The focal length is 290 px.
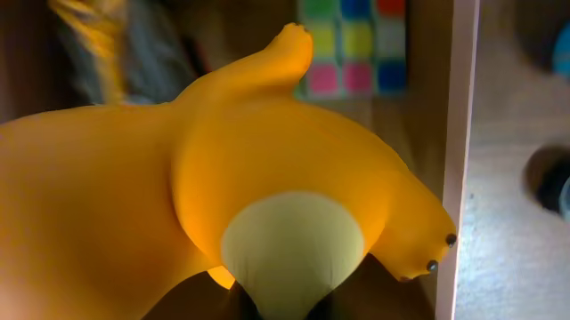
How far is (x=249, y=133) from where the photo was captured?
7.9 centimetres

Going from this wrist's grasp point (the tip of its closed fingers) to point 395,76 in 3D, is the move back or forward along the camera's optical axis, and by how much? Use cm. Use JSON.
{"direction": "forward", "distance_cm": 6.2}

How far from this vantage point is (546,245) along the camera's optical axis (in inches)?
10.11

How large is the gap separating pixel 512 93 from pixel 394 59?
14.3 centimetres

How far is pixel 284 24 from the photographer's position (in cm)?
20.1

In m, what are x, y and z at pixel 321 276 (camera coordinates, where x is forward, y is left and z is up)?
(0.071, -0.008, -0.028)

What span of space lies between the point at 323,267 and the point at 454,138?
3.65 inches

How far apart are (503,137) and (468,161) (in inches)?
1.36

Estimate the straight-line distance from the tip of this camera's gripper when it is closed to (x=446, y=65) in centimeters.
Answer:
10.8

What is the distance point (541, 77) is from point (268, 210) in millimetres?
272

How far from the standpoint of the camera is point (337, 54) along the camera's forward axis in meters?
0.152

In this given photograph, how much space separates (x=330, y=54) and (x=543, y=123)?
0.683 feet

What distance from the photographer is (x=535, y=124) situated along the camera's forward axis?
23.5 centimetres

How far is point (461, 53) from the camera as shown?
4.69 inches

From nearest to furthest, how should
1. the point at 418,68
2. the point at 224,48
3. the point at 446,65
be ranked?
the point at 446,65
the point at 418,68
the point at 224,48

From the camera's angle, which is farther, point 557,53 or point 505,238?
point 505,238

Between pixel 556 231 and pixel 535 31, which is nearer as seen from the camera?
pixel 535 31

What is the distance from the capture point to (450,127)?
0.417 ft

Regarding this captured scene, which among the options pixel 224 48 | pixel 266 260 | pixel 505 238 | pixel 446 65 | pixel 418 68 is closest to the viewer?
pixel 266 260

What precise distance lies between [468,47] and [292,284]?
0.382ft

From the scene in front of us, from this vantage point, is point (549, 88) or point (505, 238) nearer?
point (549, 88)

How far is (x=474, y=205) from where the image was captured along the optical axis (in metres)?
0.242

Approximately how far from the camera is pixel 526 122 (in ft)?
0.768

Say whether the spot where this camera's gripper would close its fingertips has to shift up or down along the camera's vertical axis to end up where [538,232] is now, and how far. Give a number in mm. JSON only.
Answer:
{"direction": "down", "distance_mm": 30}

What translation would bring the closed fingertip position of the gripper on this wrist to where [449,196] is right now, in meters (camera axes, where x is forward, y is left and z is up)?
(0.036, -0.075, 0.017)

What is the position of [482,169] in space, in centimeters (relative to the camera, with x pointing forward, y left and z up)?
(23.7, -16.2, -0.7)

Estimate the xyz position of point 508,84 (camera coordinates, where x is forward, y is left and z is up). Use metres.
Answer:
(0.227, -0.176, 0.061)
